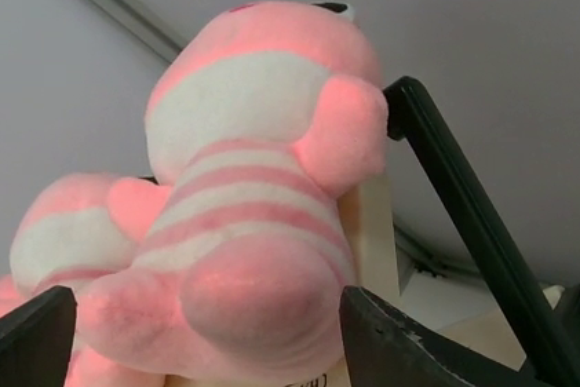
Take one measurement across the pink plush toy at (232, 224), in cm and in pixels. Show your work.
Actual size: about 14.4 cm
Edges: (198, 378), (282, 3)
Size in pixels = sqrt((282 - 198)^2 + (378 - 3)^2) = 384 px
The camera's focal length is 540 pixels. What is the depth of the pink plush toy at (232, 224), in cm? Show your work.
Distance from the camera = focal length * actual size / size in pixels = 540 * 14.4 / 384 = 20.2 cm
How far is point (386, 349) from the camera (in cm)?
11.0
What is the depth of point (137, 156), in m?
0.64
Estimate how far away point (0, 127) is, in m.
0.57
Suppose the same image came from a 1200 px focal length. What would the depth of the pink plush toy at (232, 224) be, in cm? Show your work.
Distance from the camera = focal length * actual size / size in pixels = 1200 * 14.4 / 384 = 45.0 cm
